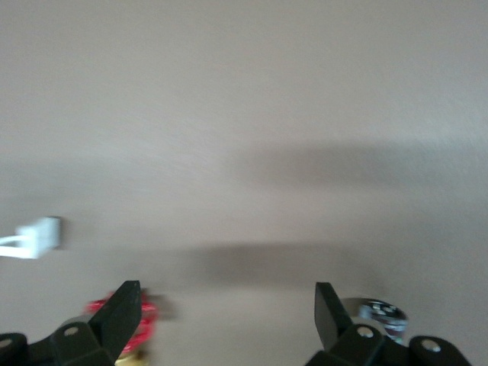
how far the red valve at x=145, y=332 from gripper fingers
87 mm.

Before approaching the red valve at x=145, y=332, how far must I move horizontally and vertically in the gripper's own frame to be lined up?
Left by 62 mm / down by 45 mm.

